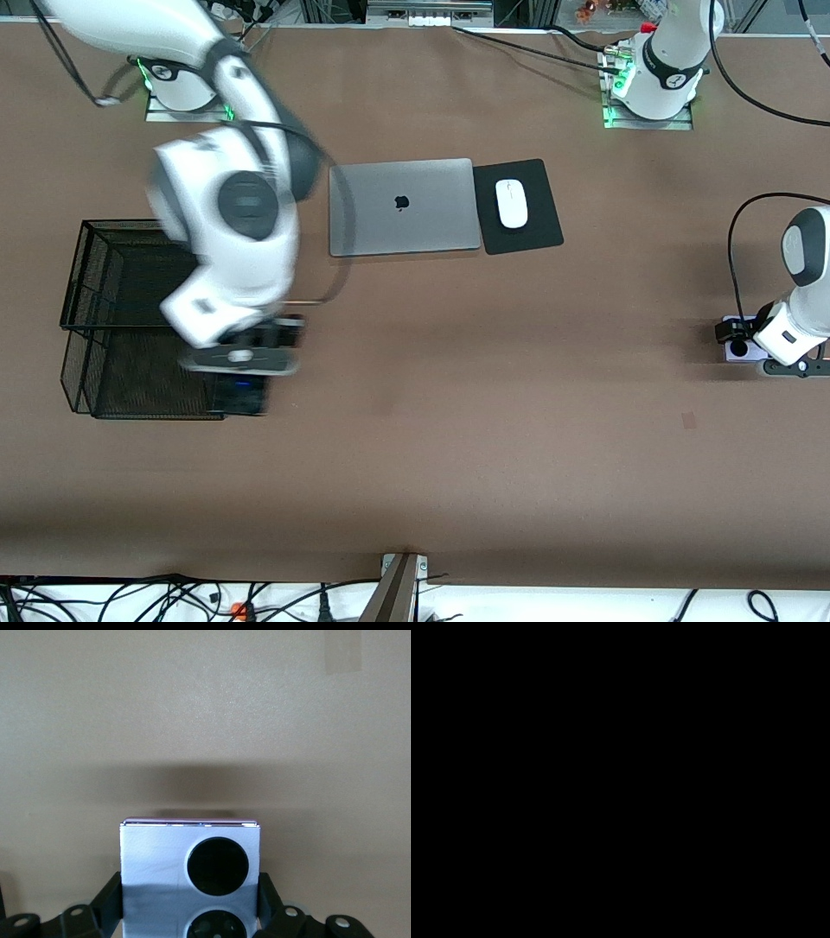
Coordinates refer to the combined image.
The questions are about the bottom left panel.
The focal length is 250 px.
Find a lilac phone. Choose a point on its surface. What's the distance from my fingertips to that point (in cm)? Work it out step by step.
Where the fingertips would meet: pixel (191, 880), depth ≈ 16.4 cm
Lilac phone: pixel (190, 877), depth ≈ 12.7 cm
Ahead = object depth - fingertip depth = 12.7 - 16.4 = -3.7 cm
Right of the fingertips ≈ 0.2 cm
Down from the fingertips ≈ -1.6 cm
Total distance = √(ahead² + right² + down²) = √((-3.7)² + 0.2² + (-1.6)²) = 4.0 cm
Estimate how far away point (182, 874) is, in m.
0.13
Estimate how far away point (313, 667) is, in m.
0.16
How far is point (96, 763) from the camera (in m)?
0.18
